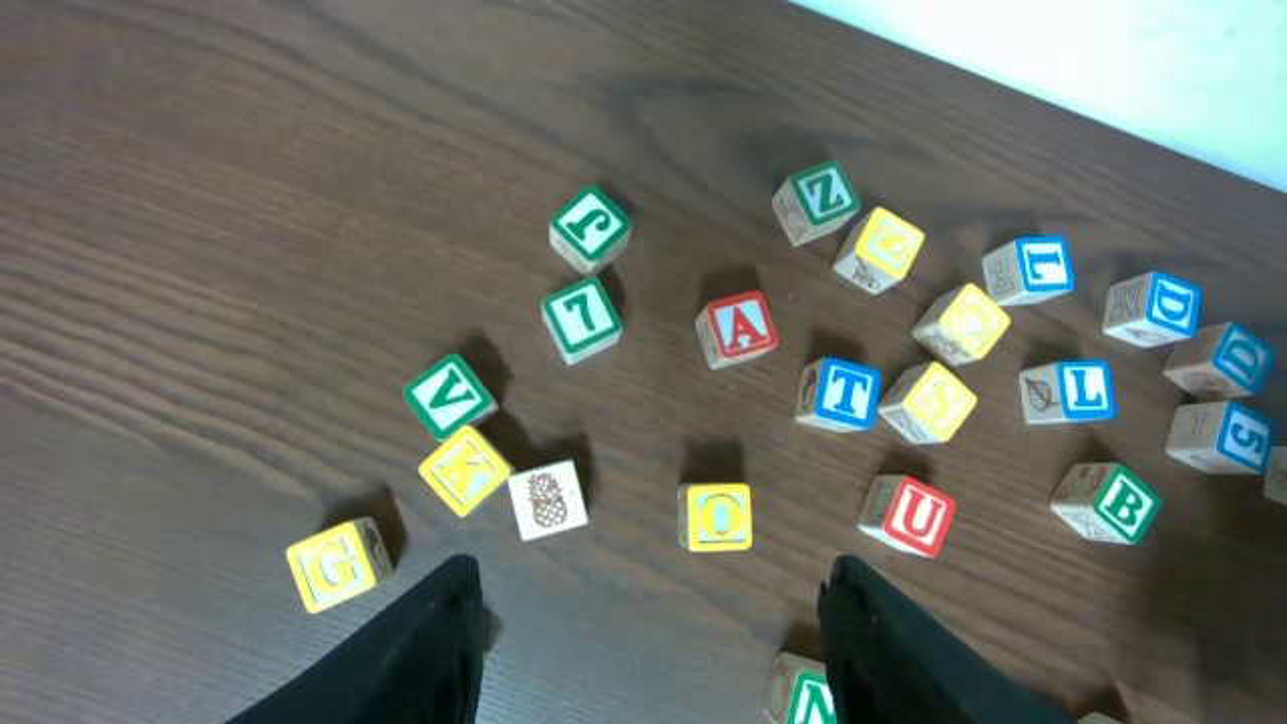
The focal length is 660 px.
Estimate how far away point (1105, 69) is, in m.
0.368
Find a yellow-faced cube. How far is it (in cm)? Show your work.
Location: (467, 469)
Opposite edges: (439, 496), (489, 446)
Size in the image = sqrt((489 - 439)^2 + (496 - 446)^2) = 71 px
Actual size: about 3.1 cm
Distance = focal length * actual size / size in the image = 660 * 3.1 / 71 = 28.8 cm
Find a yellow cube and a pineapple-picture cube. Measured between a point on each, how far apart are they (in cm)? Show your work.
Yellow cube: at (958, 330), depth: about 33.3 cm
Pineapple-picture cube: at (543, 489), depth: about 29.4 cm
Gap across the image: about 21.8 cm
Depth gap = 33.3 - 29.4 = 3.9 cm
Straight-line distance = sqrt(gap across the image^2 + depth gap^2) = sqrt(21.8^2 + 3.9^2) = 22.1 cm
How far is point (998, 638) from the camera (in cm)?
33.9
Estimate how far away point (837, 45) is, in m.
0.387
